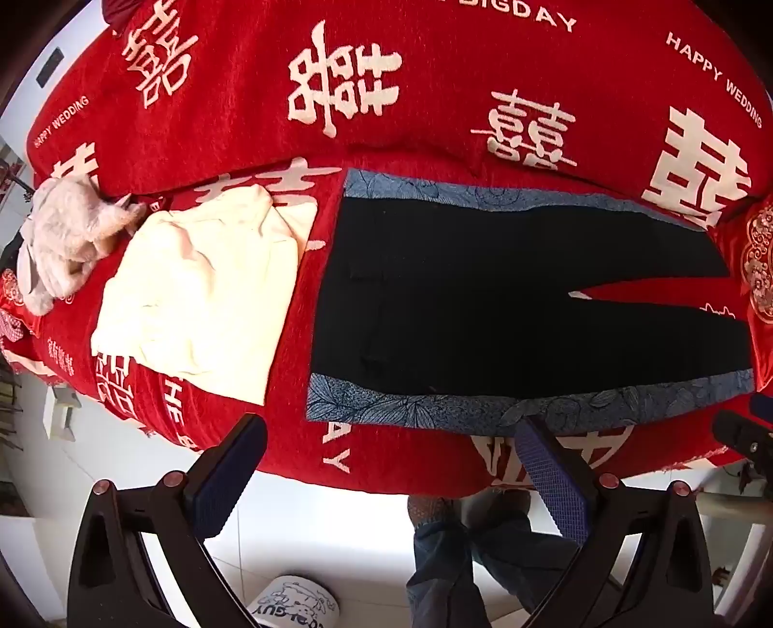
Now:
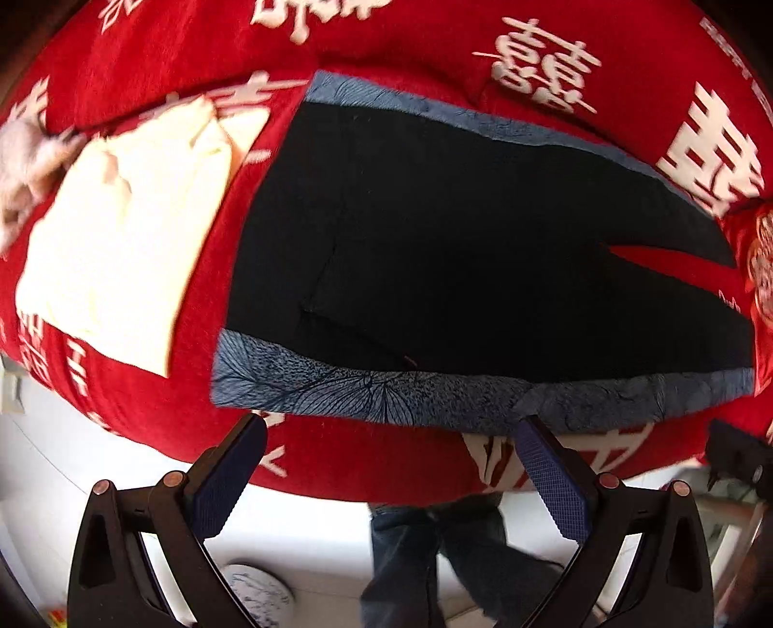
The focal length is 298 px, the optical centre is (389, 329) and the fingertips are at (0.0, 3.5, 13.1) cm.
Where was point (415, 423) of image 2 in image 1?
[436, 427]
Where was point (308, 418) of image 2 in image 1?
[367, 426]
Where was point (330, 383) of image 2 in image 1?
[382, 404]
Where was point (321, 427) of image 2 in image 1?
[375, 433]
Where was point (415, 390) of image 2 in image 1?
[434, 406]
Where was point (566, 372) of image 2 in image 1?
[551, 388]
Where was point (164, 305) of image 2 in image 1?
[260, 357]
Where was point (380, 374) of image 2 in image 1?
[412, 397]
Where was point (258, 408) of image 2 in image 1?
[336, 420]
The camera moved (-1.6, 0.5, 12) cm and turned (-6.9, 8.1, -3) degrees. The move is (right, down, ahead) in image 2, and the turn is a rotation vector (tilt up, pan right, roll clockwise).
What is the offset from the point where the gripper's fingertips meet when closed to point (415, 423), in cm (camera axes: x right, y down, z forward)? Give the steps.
Same point in image 1: (436, 427)
Lens distortion: too large to triangulate
Depth by eye: about 18.8 cm
Right of the camera: about 1.7 cm
Down from the camera: about 6.2 cm
Offset = (right, down, depth) - fingertips = (1.7, 6.2, 18.8) - (0.0, 3.5, 13.1) = (1.7, 2.7, 5.7) cm
Between the fingers? no
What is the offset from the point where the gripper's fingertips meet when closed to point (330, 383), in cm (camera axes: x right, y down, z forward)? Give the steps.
Same point in image 1: (382, 404)
Lens distortion: too large to triangulate
Depth by eye: about 18.3 cm
Right of the camera = (x - centre x) * depth / focal length = (330 - 389) * 18.3 / 298 = -3.6 cm
Down from the camera = (y - centre y) * depth / focal length = (383 - 329) * 18.3 / 298 = 3.3 cm
Offset = (right, down, depth) - fingertips = (-3.6, 3.3, 18.3) - (0.0, 3.5, 13.1) = (-3.6, -0.2, 5.2) cm
Between the fingers? no
